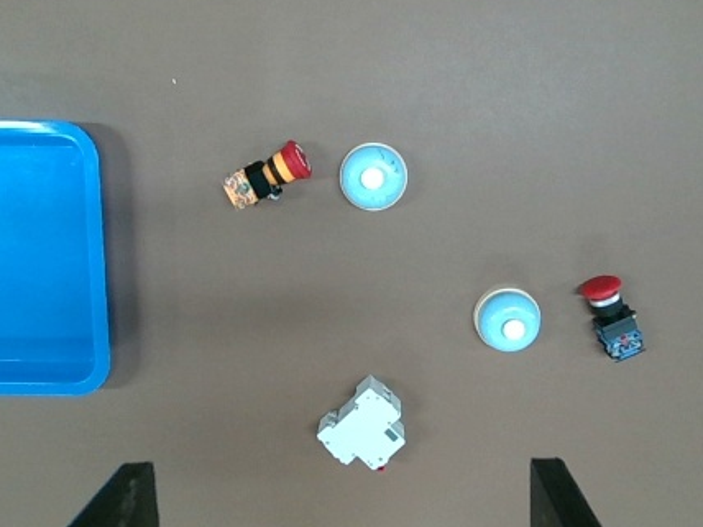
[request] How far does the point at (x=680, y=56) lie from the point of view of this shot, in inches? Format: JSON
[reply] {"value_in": 22.2}
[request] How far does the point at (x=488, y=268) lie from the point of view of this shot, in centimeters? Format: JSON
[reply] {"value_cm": 61.6}
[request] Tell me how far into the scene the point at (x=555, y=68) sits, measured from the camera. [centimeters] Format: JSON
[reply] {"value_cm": 57.3}
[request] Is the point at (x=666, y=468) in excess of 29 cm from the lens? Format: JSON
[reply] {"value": true}
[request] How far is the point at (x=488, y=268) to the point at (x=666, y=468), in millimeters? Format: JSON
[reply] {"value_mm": 287}
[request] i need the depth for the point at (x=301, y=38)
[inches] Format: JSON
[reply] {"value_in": 22.9}
